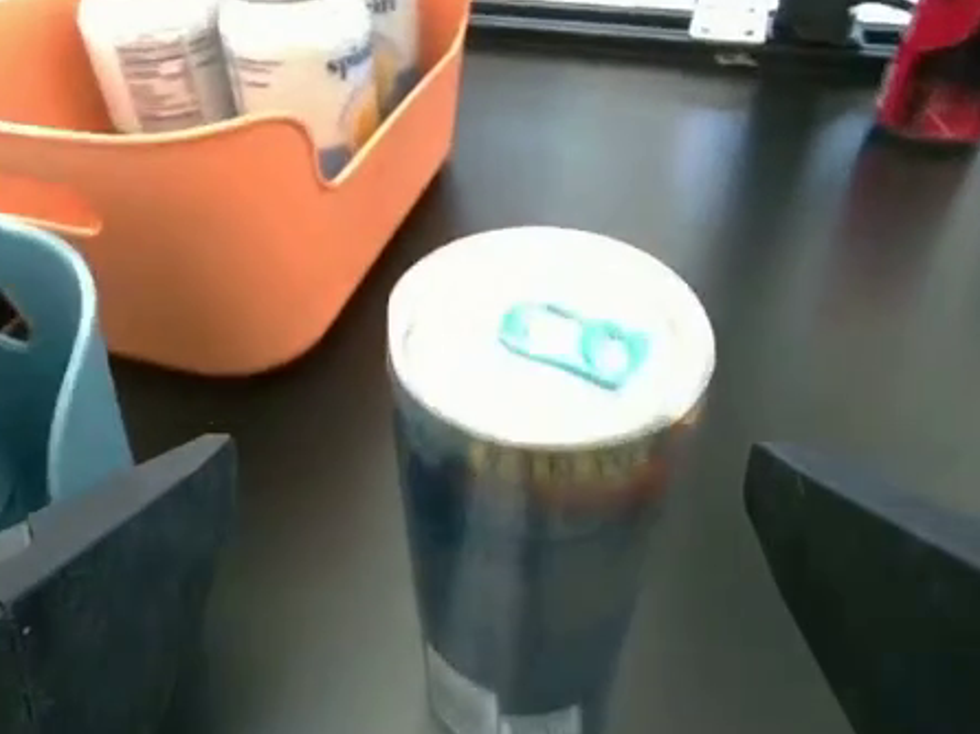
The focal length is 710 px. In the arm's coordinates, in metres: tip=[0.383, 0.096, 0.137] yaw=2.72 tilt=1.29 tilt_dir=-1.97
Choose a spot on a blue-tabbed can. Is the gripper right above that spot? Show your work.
Blue-tabbed can: at (552, 354)
Where the gripper would land: (497, 476)
Offset right in the image: about 0.008 m
Offset up in the image: about 0.008 m
Image right, in the arm's axes = (cos(yaw), sin(yaw)) = (cos(2.72), sin(2.72)) = (-0.912, 0.409)
Image up, in the arm's axes = (-sin(yaw), cos(yaw)) = (-0.409, -0.912)
Move = offset right * image right + offset up * image up = 0.008 * (-0.912, 0.409) + 0.008 * (-0.409, -0.912) = (-0.011, -0.004) m
New position = tip + move = (0.383, 0.096) + (-0.011, -0.004) = (0.372, 0.092) m
Distance to move = sqrt((-0.011)^2 + (-0.004)^2) = 0.012 m
Lined up (within 0.02 m)? 0.012 < 0.02, so yes
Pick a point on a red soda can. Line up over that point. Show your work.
Red soda can: at (978, 16)
Where the gripper would land: (497, 476)
Offset right in the image: about 0.285 m
Offset up in the image: about 0.338 m
Image right, in the arm's axes = (cos(yaw), sin(yaw)) = (cos(2.72), sin(2.72)) = (-0.912, 0.409)
Image up, in the arm's axes = (-sin(yaw), cos(yaw)) = (-0.409, -0.912)
Move = offset right * image right + offset up * image up = 0.285 * (-0.912, 0.409) + 0.338 * (-0.409, -0.912) = (-0.398, -0.192) m
New position = tip + move = (0.383, 0.096) + (-0.398, -0.192) = (-0.015, -0.096) m
Distance to move = sqrt((-0.398)^2 + (-0.192)^2) = 0.442 m
Lined up already (within 0.02 m)? 0.442 >= 0.02, so no
